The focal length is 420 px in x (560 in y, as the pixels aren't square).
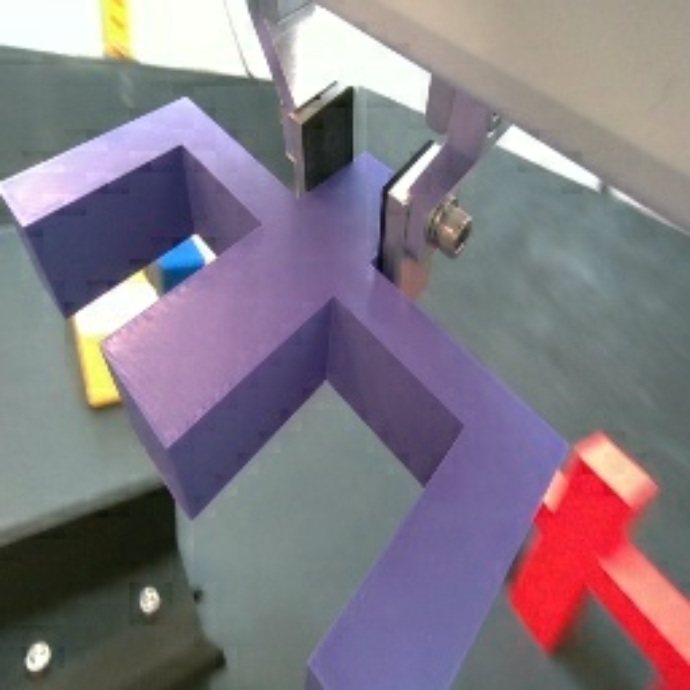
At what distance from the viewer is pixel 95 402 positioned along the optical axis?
323mm

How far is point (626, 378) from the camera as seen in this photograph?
33.9 cm

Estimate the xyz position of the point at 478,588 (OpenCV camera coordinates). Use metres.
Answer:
(0.028, 0.037, 0.084)

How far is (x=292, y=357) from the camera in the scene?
0.115 metres

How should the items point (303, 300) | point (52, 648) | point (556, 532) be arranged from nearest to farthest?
point (303, 300), point (52, 648), point (556, 532)

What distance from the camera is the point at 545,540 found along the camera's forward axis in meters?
0.252

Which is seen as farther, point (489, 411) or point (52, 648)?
point (52, 648)

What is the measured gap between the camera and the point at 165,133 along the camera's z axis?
5.81 inches

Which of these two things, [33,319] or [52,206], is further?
[33,319]

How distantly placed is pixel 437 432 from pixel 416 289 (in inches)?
1.73

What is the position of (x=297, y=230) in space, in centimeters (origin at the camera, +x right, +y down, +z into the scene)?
(-1.2, -2.6, 12.9)

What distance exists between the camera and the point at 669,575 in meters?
0.291

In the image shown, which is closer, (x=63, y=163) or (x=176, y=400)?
(x=176, y=400)

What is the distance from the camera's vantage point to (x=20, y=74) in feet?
1.543

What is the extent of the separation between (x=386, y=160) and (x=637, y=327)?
0.351 metres

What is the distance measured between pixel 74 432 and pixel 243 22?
512 millimetres

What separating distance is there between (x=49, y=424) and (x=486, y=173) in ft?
1.528

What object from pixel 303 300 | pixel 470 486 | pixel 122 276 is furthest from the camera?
pixel 122 276

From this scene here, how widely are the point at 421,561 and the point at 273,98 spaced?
25.24 inches

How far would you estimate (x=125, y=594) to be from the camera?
23.2 centimetres

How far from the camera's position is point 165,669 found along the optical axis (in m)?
0.204

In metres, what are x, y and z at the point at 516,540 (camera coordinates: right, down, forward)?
(0.038, 0.031, 0.089)
